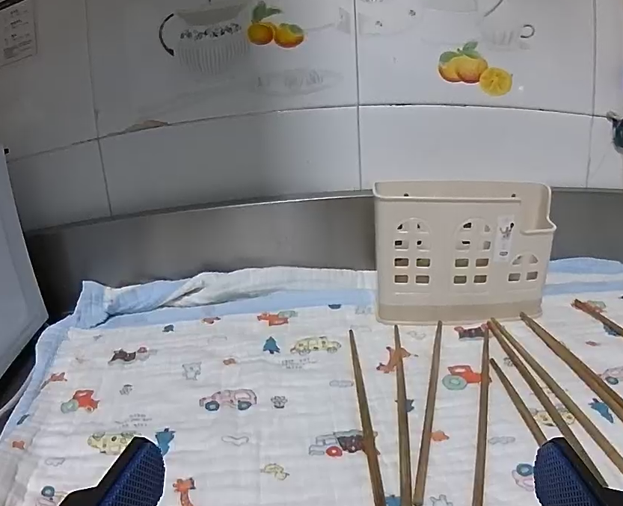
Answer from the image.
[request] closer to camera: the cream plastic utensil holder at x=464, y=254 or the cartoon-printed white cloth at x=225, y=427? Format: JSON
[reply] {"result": "cartoon-printed white cloth"}
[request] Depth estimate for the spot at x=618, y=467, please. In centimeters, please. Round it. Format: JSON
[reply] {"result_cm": 26}
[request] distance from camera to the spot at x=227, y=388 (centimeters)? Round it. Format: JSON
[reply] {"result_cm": 41}
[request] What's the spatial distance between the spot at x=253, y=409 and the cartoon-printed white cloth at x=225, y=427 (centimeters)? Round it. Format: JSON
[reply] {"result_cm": 3}
